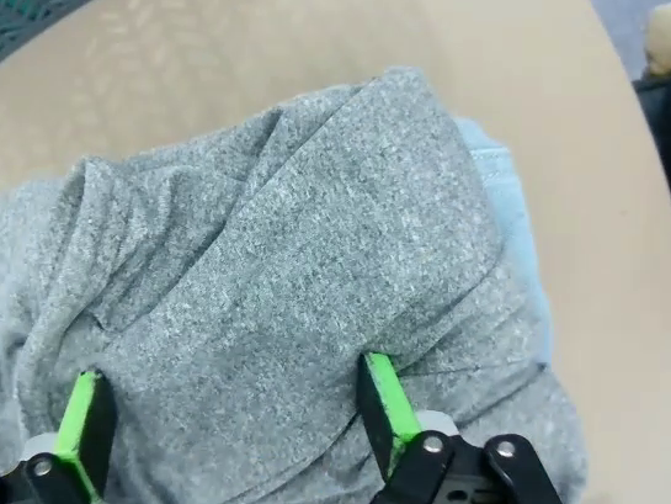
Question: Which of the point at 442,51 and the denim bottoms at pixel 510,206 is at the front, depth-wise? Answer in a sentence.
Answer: Between the point at 442,51 and the denim bottoms at pixel 510,206, the one that comes first in depth is the denim bottoms at pixel 510,206.

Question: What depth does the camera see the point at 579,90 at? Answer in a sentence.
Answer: The distance from the camera to the point at 579,90 is 233 millimetres.

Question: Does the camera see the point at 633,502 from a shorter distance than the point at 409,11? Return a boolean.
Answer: false

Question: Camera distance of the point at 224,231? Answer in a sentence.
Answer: From the look of it, the point at 224,231 is 127 millimetres from the camera.

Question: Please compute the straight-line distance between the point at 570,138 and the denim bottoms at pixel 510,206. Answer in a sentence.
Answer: Measured point to point, the point at 570,138 and the denim bottoms at pixel 510,206 are 131 millimetres apart.

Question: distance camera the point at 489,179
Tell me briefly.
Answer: The point at 489,179 sits 148 millimetres from the camera.

